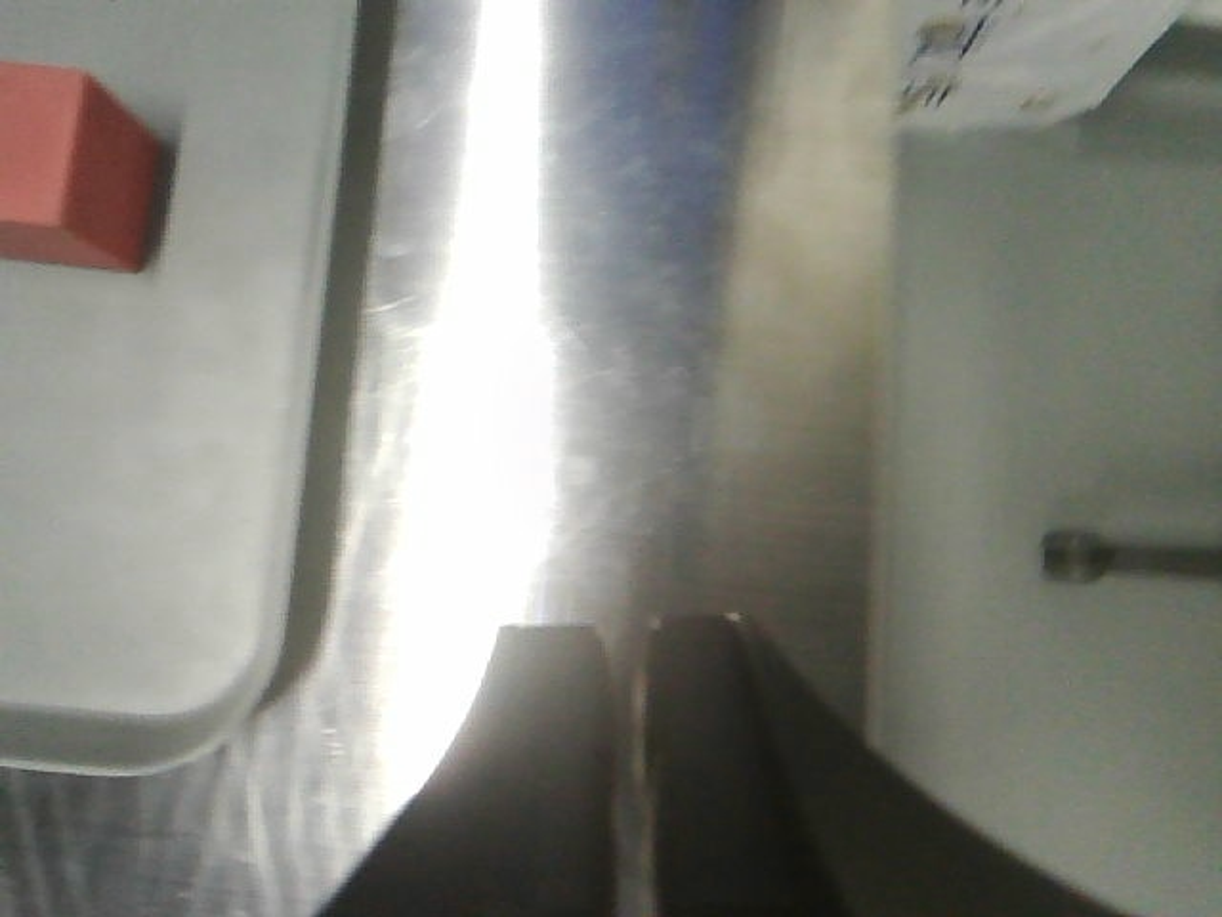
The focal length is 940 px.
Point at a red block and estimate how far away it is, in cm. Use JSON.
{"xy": [79, 161], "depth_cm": 19.9}
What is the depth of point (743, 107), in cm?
25.0
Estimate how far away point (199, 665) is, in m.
0.219
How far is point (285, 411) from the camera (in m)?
0.230
